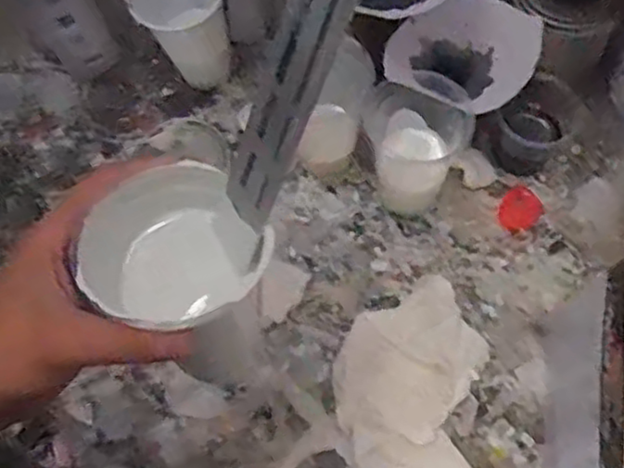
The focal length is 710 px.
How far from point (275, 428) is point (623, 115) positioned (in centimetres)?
43.7

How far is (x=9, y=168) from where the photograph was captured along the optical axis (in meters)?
0.698

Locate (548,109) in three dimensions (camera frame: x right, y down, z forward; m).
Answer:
(0.225, -0.118, 0.663)

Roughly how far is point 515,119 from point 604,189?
11.2cm

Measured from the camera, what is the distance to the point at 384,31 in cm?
58.1

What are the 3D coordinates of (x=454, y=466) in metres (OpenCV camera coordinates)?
(0.120, 0.196, 0.595)

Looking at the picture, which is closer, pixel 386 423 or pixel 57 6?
pixel 386 423

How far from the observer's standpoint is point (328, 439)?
0.609 meters

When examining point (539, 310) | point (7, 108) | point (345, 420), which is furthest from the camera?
point (7, 108)

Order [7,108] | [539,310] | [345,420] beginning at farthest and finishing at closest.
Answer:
[7,108] → [539,310] → [345,420]

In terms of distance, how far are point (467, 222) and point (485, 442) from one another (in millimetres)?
202

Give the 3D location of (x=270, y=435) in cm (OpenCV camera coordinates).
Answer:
(-3.6, 17.3, 61.7)

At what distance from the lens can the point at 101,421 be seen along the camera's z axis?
0.635 metres

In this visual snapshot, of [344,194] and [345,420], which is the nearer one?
[345,420]

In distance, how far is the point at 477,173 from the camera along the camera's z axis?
67.8 centimetres

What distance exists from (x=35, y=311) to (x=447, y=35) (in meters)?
0.465

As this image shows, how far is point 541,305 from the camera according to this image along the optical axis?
0.644 metres

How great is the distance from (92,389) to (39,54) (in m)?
0.341

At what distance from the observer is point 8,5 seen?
0.672m

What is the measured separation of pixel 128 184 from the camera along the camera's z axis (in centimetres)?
33.5

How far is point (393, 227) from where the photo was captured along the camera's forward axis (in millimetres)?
679

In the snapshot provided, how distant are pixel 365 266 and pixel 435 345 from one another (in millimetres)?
104

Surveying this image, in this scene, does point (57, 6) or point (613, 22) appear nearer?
point (613, 22)
